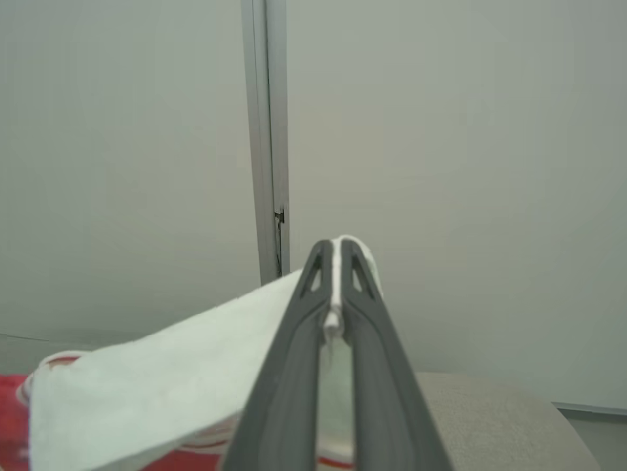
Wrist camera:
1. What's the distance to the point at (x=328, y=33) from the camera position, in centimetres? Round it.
about 49cm
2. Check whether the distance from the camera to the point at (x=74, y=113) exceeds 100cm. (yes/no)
no
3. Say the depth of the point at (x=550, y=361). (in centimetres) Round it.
about 67cm
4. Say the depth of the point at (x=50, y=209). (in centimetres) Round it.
about 71cm
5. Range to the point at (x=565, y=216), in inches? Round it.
about 21in
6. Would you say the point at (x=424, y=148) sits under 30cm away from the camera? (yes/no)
no
